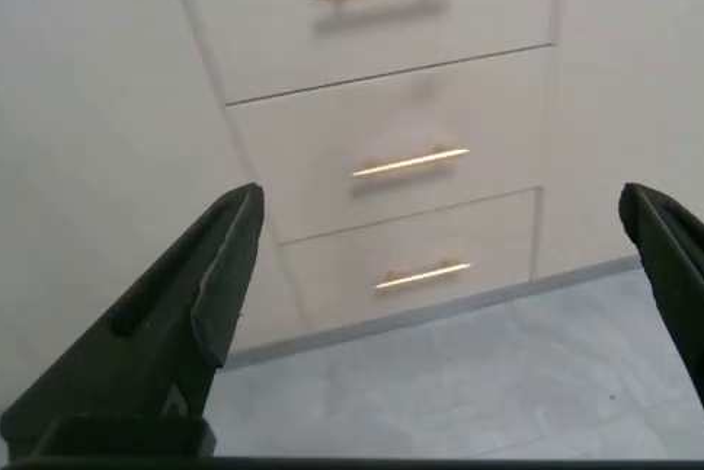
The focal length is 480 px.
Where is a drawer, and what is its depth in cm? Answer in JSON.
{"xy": [293, 40], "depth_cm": 53.1}
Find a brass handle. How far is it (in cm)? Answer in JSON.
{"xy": [397, 280], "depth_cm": 81.7}
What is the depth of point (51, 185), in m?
0.573
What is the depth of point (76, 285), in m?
0.677
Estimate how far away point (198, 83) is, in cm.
53.7
